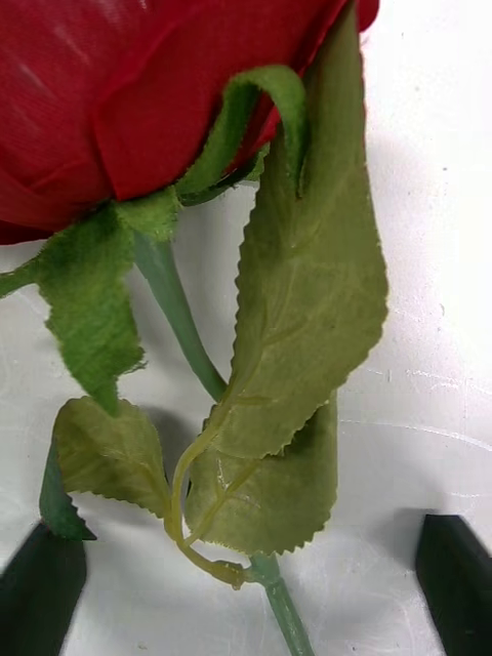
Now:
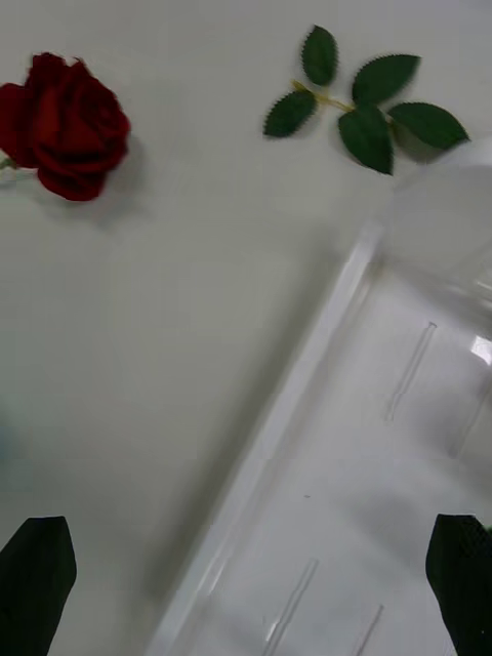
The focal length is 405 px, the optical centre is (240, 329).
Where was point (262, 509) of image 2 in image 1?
out of view
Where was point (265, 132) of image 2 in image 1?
out of view
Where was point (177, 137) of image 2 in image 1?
out of view
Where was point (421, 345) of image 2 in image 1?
out of view
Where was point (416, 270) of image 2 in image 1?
out of view
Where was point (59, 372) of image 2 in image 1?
out of view
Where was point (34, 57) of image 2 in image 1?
out of view
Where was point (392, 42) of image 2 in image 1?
out of view
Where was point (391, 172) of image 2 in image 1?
out of view
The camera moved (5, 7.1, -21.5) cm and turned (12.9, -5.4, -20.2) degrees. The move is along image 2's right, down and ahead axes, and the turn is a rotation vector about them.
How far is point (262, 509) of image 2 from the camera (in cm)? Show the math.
Same point in image 1: out of view, so can't triangulate
Estimated depth ≈ 26.8 cm
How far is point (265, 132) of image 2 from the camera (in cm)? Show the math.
Same point in image 1: out of view, so can't triangulate
Estimated depth ≈ 31.0 cm
